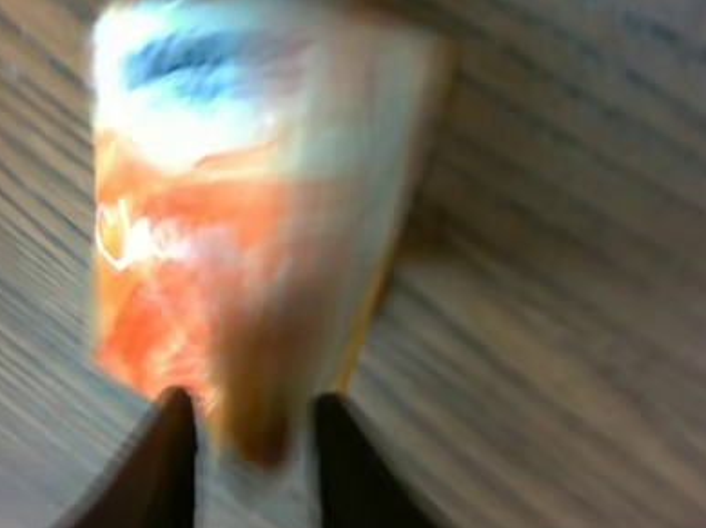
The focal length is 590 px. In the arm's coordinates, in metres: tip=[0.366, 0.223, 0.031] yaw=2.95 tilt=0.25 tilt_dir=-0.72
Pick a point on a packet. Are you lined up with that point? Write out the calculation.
Packet: pixel (267, 86)
Spot straight below the gripper: (271, 420)
Error right in the image ≈ -0.005 m
Error up in the image ≈ 0.051 m
Image right, in the arm's axes = (cos(yaw), sin(yaw)) = (cos(2.95), sin(2.95)) = (-0.982, 0.190)
Image up, in the arm's axes = (-sin(yaw), cos(yaw)) = (-0.190, -0.982)
Move = error right × image right + error up × image up = -0.005 × (-0.982, 0.190) + 0.051 × (-0.190, -0.982) = (-0.005, -0.051) m
Target = tip + move = (0.366, 0.223) + (-0.005, -0.051) = (0.361, 0.172) m
Length of the move = √((-0.005)² + (-0.051)²) = 0.051 m
Lined up (within 0.02 m)? 0.051 ≥ 0.02, so no
